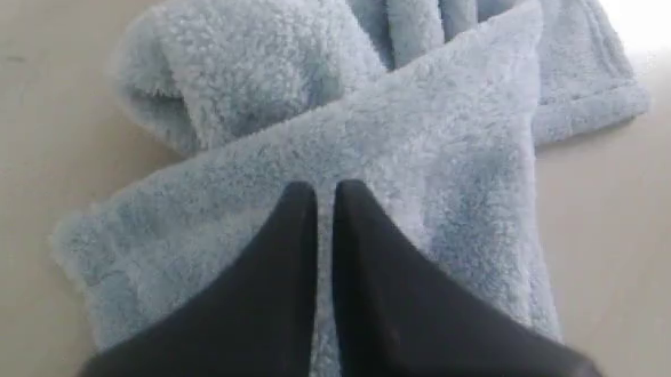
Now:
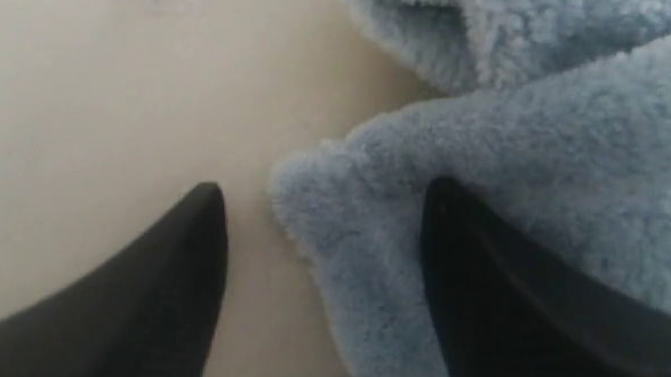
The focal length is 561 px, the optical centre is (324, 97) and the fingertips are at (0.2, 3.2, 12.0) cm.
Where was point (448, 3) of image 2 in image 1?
[178, 95]
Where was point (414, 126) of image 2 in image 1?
[155, 186]
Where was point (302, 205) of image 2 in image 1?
[72, 253]
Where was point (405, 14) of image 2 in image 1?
[156, 105]
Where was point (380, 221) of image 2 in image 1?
[134, 262]
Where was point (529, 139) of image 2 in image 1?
[228, 180]
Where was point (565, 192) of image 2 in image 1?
[252, 214]
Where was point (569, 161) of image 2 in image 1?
[251, 192]
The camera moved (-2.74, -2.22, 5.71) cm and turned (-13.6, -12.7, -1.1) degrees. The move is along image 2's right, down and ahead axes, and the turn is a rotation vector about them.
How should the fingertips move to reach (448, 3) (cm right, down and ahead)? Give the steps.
In image 1: (178, 95)
Lens distortion: small
With the camera's turn undone = (178, 95) rotated by (13.6, 12.7, 1.1) degrees = (305, -41)
Shift in x = 305 - 448 = -143 px
Pixels from centre = 305 - 324 = -19 px
Depth = (focal length · move right - pixels from centre · move ahead) / shift = (561 · (-2.74) - (-19) · 5.71) / (-143) = (-1537.14 - (-108.49)) / (-143) = -1428.65 / (-143) = 10.0 cm
Right of the camera = (x - centre x) · depth / focal length = (448 - 324) · 10.0 / 561 = 2.2 cm
Down from the camera = (y - centre y) · depth / focal length = (3 - 97) · 10.0 / 561 = -1.7 cm
From the fingertips = (right, down, depth) - fingertips = (2.2, -1.7, 10.0) - (0.2, 3.2, 12.0) = (2.0, -4.9, -2.0) cm
If I closed now, would that point be between the fingertips? no
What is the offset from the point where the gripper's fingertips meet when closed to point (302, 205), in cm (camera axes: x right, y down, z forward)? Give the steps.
In image 1: (72, 253)
Lens distortion: small
With the camera's turn undone = (72, 253) rotated by (13.6, 12.7, 1.1) degrees = (215, 107)
Shift in y = 107 - 205 = -98 px
Pixels from centre = 107 - 97 = 10 px
Depth = (focal length · move down - pixels from centre · move ahead) / shift = (561 · (-2.22) - 10 · 5.71) / (-98) = (-1245.42 - 57.1) / (-98) = -1302.52 / (-98) = 13.3 cm
Right of the camera = (x - centre x) · depth / focal length = (302 - 324) · 13.3 / 561 = -0.5 cm
Down from the camera = (y - centre y) · depth / focal length = (205 - 97) · 13.3 / 561 = 2.6 cm
From the fingertips = (right, down, depth) - fingertips = (-0.5, 2.6, 13.3) - (0.2, 3.2, 12.0) = (-0.7, -0.6, 1.3) cm
If I closed now, would that point be between the fingertips? no
